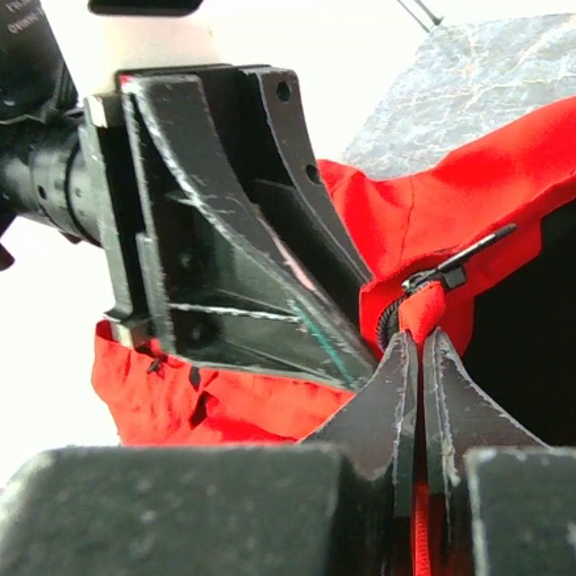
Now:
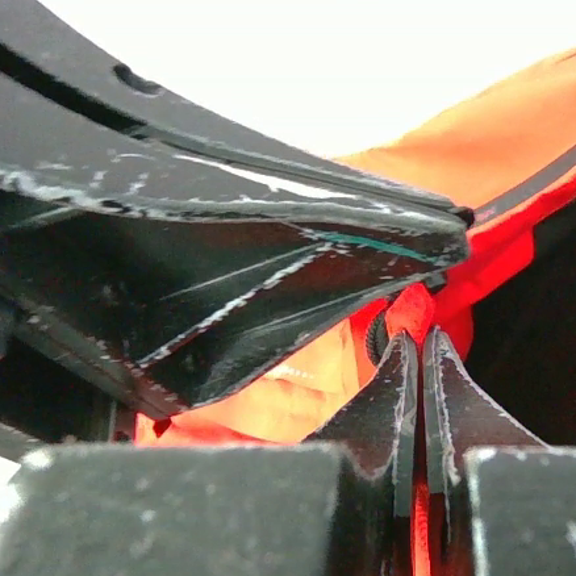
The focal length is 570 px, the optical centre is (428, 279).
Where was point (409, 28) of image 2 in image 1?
[469, 63]
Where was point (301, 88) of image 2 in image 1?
[362, 113]
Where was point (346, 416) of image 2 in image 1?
on the gripper
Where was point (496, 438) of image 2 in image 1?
on the gripper
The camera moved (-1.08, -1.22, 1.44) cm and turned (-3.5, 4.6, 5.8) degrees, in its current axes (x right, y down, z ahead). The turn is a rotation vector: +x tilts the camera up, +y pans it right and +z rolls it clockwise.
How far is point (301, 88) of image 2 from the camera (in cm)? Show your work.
Match in image 1: (362, 113)
Lens distortion: small
With the camera's turn undone = (362, 113) rotated by (3.5, -4.6, -5.8) degrees = (294, 82)
Shift in x = 294 - 301 = -7 px, too small to triangulate
Depth ~ 76.6 cm
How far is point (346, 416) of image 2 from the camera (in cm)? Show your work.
Match in image 1: it moves with the camera, so can't triangulate
Depth ~ 9.1 cm
